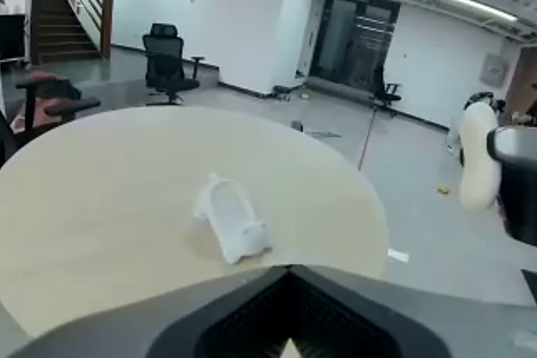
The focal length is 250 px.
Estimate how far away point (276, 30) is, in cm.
411.4
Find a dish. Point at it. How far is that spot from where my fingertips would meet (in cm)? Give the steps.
Where the fingertips would meet: at (295, 263), depth: about 11.0 cm
Dish: at (233, 221), depth: about 40.0 cm
Forward = object depth - fingertip depth = 40.0 - 11.0 = 29.0 cm
Right of the fingertips: about -8.1 cm
Down from the fingertips: about 6.8 cm
Straight-line distance = sqrt(forward^2 + right^2 + down^2) = sqrt(29.0^2 + (-8.1)^2 + 6.8^2) = 30.9 cm
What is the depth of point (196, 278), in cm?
33.8
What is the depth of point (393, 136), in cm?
403.3
